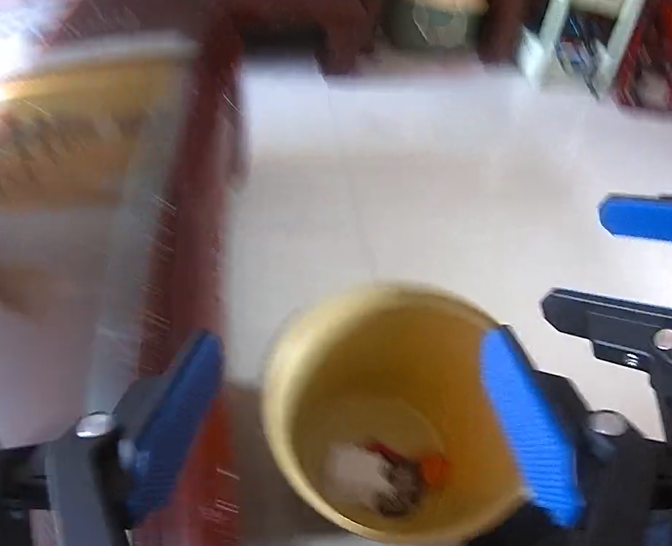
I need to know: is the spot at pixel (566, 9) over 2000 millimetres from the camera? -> Nope
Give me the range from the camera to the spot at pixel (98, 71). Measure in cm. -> 28.7 centimetres
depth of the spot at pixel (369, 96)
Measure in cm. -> 119.4 centimetres
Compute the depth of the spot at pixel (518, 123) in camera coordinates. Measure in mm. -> 1214 millimetres
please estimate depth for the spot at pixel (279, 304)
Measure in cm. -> 78.5 centimetres
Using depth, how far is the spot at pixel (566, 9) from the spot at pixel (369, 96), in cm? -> 74.7 centimetres
